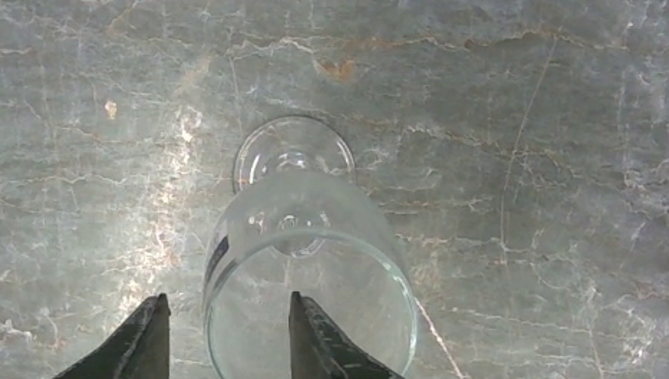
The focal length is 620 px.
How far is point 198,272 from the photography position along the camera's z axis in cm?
35.6

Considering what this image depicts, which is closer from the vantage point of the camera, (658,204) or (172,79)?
(172,79)

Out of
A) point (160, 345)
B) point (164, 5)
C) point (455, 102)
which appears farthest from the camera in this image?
point (455, 102)

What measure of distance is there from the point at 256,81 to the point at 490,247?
16.2 centimetres

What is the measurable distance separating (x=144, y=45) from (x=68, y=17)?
0.044 meters

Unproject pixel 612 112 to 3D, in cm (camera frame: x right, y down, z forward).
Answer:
(14.5, -4.0, 36.1)

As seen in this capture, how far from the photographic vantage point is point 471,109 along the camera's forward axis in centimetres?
35.4

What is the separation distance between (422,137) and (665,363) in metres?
0.199

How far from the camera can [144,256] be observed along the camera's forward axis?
351mm

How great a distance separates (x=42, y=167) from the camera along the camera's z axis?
1.108 feet

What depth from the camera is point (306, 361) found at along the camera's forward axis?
4.66 inches

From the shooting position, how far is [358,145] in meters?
0.352

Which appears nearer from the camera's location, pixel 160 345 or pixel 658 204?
pixel 160 345

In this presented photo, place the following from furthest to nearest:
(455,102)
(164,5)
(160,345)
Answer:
(455,102), (164,5), (160,345)

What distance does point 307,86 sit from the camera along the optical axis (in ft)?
1.128

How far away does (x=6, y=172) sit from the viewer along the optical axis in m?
0.336

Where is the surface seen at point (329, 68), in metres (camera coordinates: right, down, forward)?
(-0.004, -0.065, 0.343)

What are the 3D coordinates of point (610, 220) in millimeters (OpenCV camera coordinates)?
(151, 18, 371)

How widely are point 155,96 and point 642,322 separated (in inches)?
12.07

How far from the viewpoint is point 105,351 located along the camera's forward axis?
103 mm

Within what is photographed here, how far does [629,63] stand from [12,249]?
0.358m

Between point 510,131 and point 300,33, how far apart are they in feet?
0.410

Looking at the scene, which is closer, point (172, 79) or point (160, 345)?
point (160, 345)
